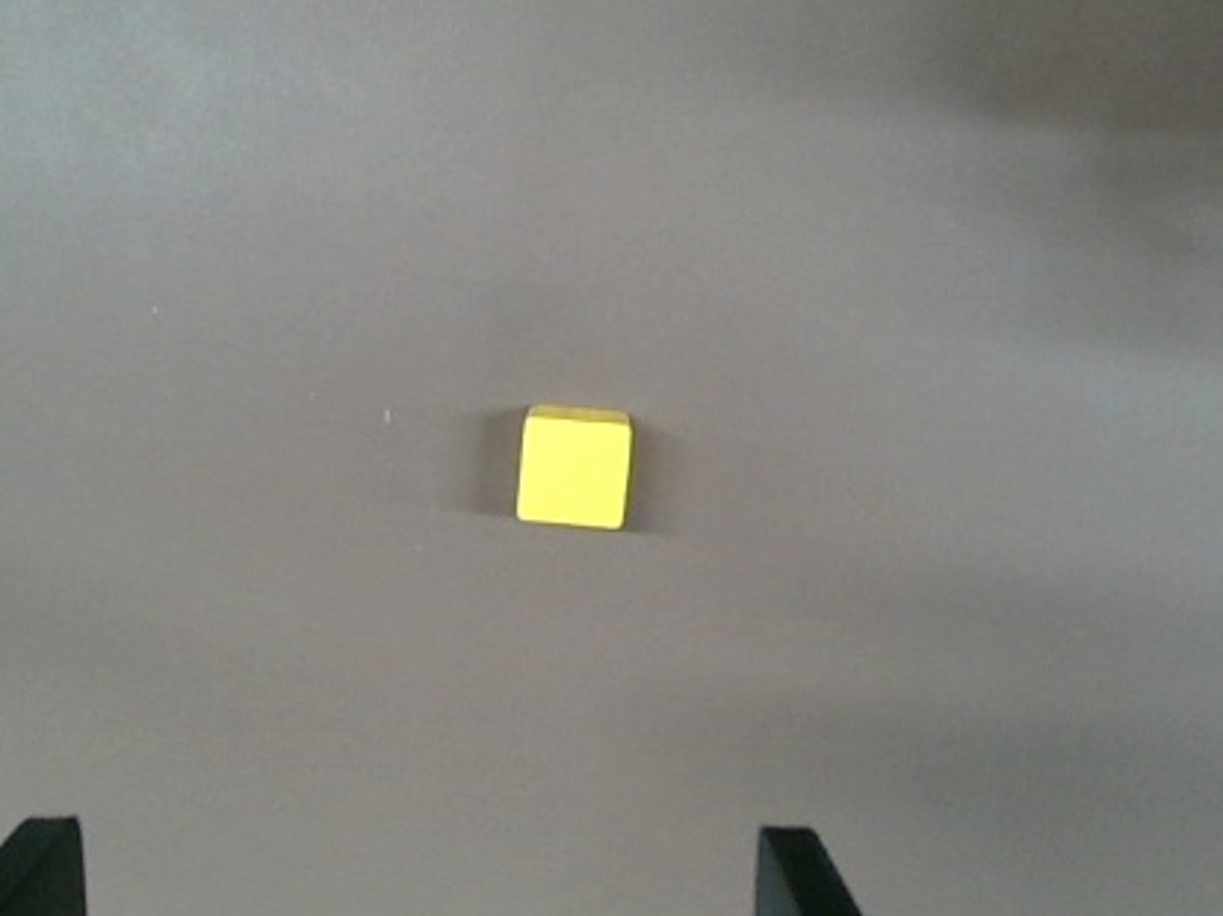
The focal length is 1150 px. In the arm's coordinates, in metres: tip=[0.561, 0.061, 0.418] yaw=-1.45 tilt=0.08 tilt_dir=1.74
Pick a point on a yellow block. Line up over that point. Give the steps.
Yellow block: at (574, 456)
Spot straight below the gripper: (542, 470)
Offset right in the image: about 0.015 m
Offset up in the image: about 0.006 m
Image right, in the arm's axes = (cos(yaw), sin(yaw)) = (cos(-1.45), sin(-1.45)) = (0.121, -0.993)
Image up, in the arm's axes = (-sin(yaw), cos(yaw)) = (0.993, 0.121)
Move = offset right * image right + offset up * image up = 0.015 * (0.121, -0.993) + 0.006 * (0.993, 0.121) = (0.008, -0.014) m
Target = tip + move = (0.561, 0.061) + (0.008, -0.014) = (0.569, 0.047) m
Distance to move = sqrt(0.008^2 + (-0.014)^2) = 0.016 m
Lined up before moving (within 0.02 m)? 0.016 < 0.02, so yes
